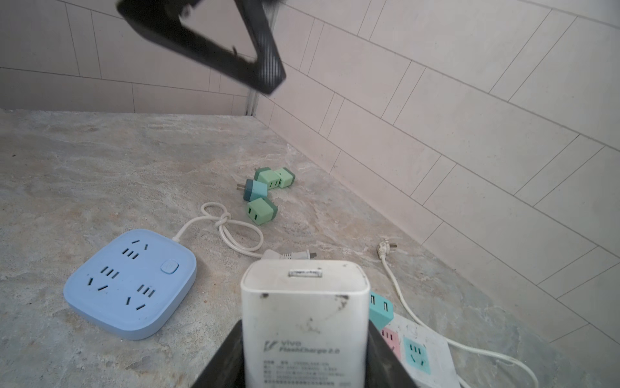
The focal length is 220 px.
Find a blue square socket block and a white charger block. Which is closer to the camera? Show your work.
Blue square socket block: pixel (128, 288), depth ≈ 22.3 cm
White charger block: pixel (304, 299), depth ≈ 7.3 cm
Depths: 7.3 < 22.3
Answer: white charger block
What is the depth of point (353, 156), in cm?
64.2
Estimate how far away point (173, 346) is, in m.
0.230
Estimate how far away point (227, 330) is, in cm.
26.0
